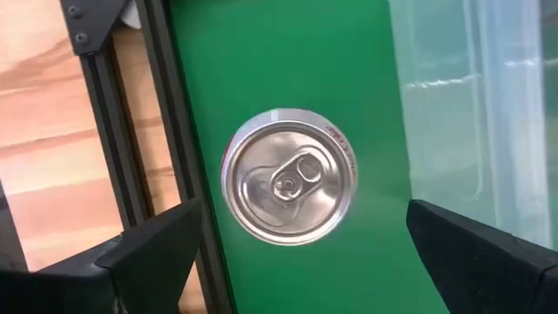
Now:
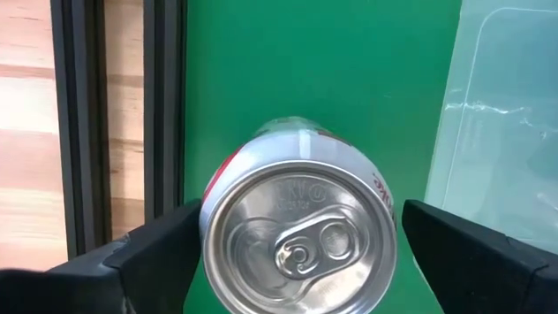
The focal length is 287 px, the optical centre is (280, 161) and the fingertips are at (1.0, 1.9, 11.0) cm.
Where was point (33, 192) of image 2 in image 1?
[99, 228]
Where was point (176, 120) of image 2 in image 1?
[192, 142]
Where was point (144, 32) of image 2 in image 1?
[153, 79]
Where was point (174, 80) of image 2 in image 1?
[184, 110]
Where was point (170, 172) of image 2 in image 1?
[198, 184]
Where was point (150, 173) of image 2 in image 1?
[183, 189]
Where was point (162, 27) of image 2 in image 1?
[166, 73]
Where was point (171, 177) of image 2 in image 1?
[199, 187]
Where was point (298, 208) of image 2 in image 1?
[280, 154]
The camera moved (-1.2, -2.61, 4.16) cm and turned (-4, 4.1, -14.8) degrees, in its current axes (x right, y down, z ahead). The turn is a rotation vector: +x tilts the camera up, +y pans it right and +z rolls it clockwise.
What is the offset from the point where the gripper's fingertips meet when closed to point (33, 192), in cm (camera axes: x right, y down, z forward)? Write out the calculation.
In image 1: (99, 228)
Lens distortion: small
With the camera's turn undone = (99, 228) rotated by (4, -4.1, 14.8) degrees = (61, 157)
Disparity in y = 157 - 192 = -35 px
Pixels from centre = 157 - 161 = -4 px
Depth = (focal length · move down - pixels from centre · move ahead) / disparity = (287 · (-2.61) - (-4) · 4.16) / (-35) = (-749.07 - (-16.64)) / (-35) = -732.43 / (-35) = 20.9 cm
Right of the camera ≈ -18.2 cm
Down from the camera ≈ 2.3 cm
Offset = (right, down, depth) - fingertips = (-18.2, 2.3, 20.9) - (1.0, 1.9, 11.0) = (-19.2, 0.4, 9.9) cm
Would closing now pinch that exact spot? no
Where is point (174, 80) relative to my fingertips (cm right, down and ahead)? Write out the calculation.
In image 1: (184, 110)
Lens distortion: small
With the camera's turn undone = (184, 110) rotated by (4, -4.1, 14.8) degrees = (179, 61)
Disparity in y = 61 - 80 = -19 px
Pixels from centre = 61 - 161 = -100 px
Depth = (focal length · move down - pixels from centre · move ahead) / disparity = (287 · (-2.61) - (-100) · 4.16) / (-19) = (-749.07 - (-416)) / (-19) = -333.07 / (-19) = 17.5 cm
Right of the camera = (x - centre x) · depth / focal length = (174 - 280) · 17.5 / 287 = -6.5 cm
Down from the camera = (y - centre y) · depth / focal length = (80 - 161) · 17.5 / 287 = -4.9 cm
Offset = (right, down, depth) - fingertips = (-6.5, -4.9, 17.5) - (1.0, 1.9, 11.0) = (-7.5, -6.8, 6.5) cm
Would closing now pinch that exact spot? no
